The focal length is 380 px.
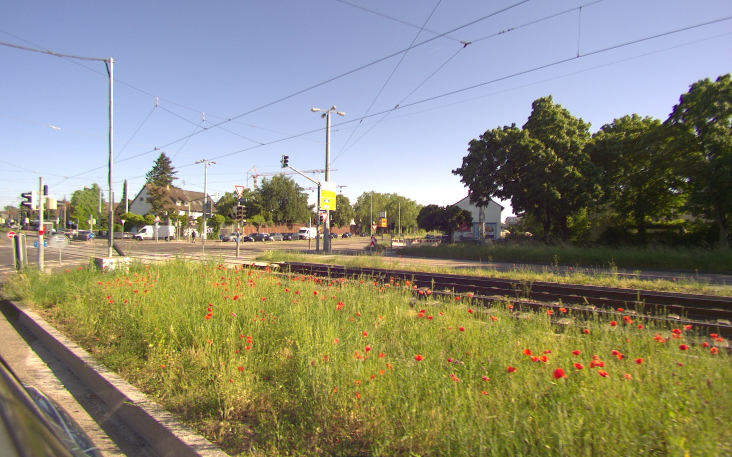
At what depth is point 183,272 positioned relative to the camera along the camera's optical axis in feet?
29.0

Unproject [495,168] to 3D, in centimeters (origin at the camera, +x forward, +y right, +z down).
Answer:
(2903, 1030, -435)

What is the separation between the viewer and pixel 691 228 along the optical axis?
118 feet

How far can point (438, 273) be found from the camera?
13.4 meters

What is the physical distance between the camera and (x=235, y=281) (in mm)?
7834

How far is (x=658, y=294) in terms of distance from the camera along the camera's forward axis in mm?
9101

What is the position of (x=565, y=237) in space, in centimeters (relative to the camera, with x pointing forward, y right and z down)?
(3553, 1913, 94)

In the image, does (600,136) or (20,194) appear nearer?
(20,194)

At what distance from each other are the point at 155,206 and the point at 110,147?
69343 millimetres

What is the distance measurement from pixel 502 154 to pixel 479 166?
14.6ft

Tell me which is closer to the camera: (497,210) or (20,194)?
(20,194)

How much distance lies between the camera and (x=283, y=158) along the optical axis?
86.9ft

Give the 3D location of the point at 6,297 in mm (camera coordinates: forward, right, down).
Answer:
(7548, -7023, 1360)

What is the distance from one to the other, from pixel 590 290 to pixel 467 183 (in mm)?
21474

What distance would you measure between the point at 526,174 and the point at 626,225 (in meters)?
16.2

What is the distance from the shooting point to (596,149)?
30.2 meters

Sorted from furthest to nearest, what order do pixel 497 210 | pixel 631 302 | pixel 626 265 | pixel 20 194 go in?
pixel 497 210, pixel 626 265, pixel 20 194, pixel 631 302

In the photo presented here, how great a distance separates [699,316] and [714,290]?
303 cm

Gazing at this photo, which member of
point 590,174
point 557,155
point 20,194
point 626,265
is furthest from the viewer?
point 557,155

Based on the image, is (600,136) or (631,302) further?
(600,136)

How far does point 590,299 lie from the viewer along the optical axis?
26.5ft

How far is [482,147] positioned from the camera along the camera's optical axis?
2991cm

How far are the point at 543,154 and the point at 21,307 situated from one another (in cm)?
2859
